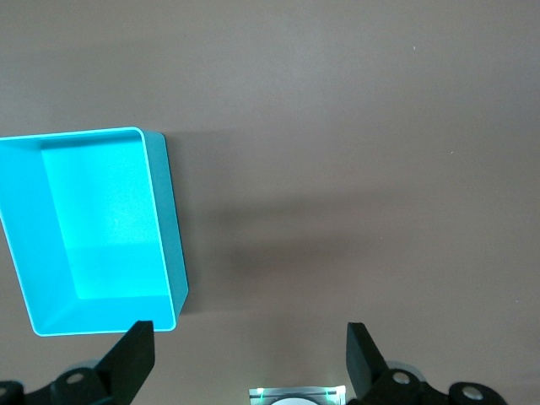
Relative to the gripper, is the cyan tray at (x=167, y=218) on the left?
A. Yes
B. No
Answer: A
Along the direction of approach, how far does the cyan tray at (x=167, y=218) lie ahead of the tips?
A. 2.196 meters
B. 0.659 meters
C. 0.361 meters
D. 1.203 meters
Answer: C
